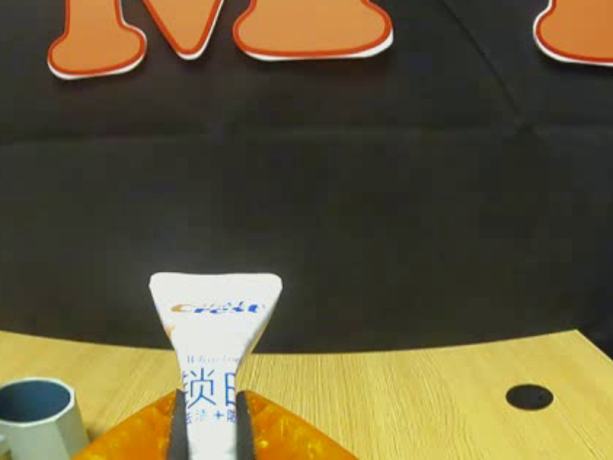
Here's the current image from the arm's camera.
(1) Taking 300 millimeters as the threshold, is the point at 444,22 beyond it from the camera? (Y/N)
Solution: Y.
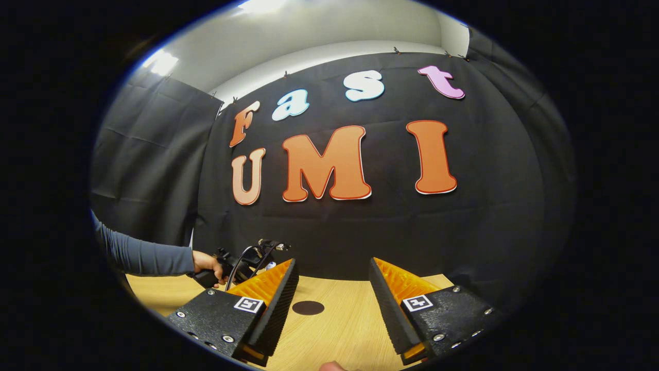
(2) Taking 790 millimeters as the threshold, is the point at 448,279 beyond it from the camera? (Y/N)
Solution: N.
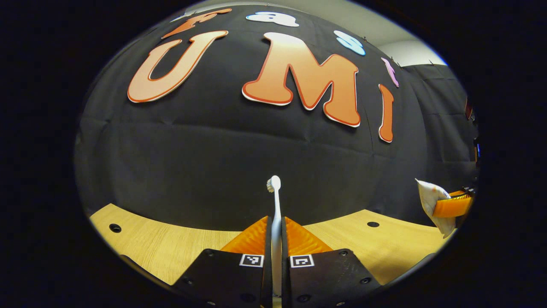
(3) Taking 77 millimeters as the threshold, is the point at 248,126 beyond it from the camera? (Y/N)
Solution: Y.
